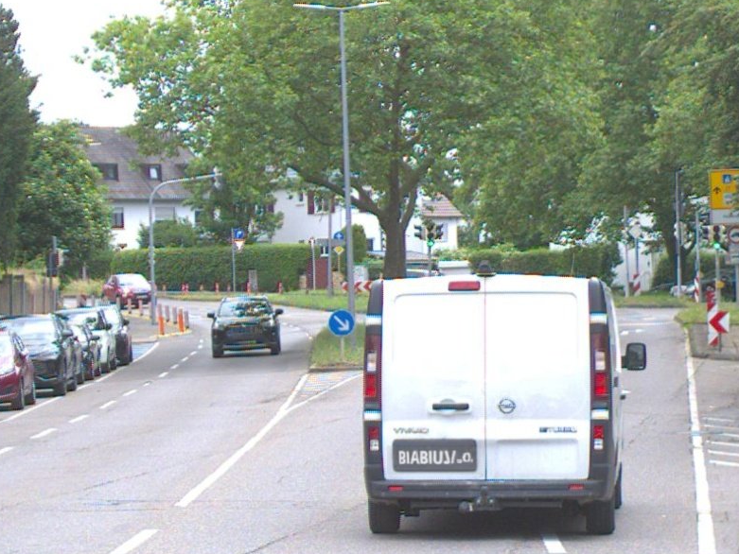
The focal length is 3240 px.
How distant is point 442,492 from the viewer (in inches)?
902

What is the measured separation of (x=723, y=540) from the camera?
23593 millimetres

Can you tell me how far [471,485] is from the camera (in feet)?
75.1

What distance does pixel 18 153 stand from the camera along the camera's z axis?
77.7 meters

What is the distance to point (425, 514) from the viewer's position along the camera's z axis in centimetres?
2360
